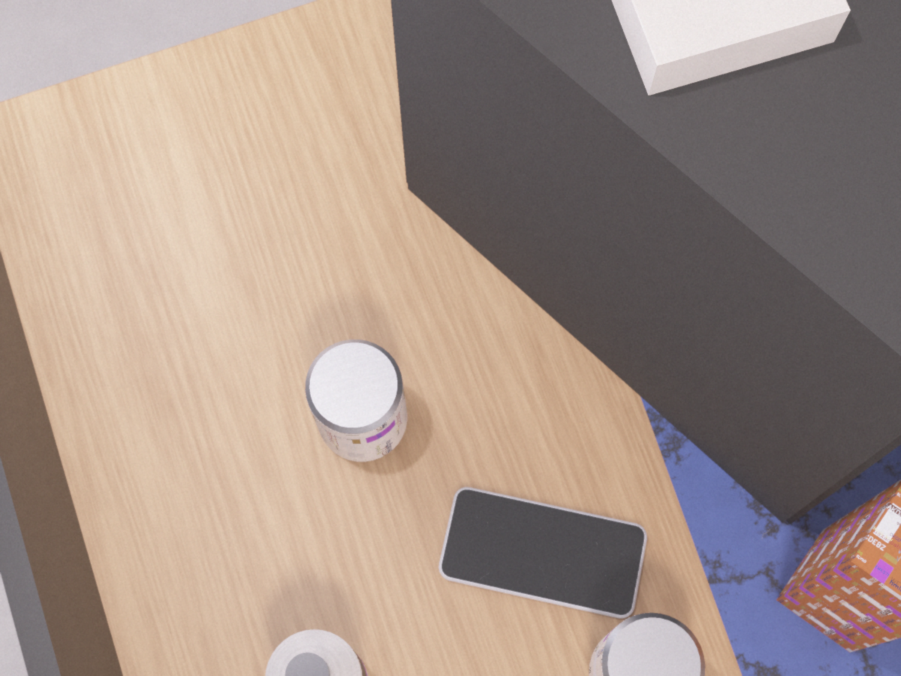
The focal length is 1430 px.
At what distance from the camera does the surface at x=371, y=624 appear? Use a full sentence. The surface at x=371, y=624 appears at a camera distance of 113.6 centimeters.
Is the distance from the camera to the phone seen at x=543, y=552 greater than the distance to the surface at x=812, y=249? Yes.
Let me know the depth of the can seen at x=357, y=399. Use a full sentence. Along the camera's viewing axis, the can seen at x=357, y=399 is 107.5 centimeters out.
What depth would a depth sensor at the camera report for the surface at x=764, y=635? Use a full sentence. From where the picture was taken, the surface at x=764, y=635 is about 113.1 centimeters away.
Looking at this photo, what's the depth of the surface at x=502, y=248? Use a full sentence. Seen from the camera, the surface at x=502, y=248 lies at a depth of 116.5 centimeters.
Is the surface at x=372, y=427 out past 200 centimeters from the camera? No.
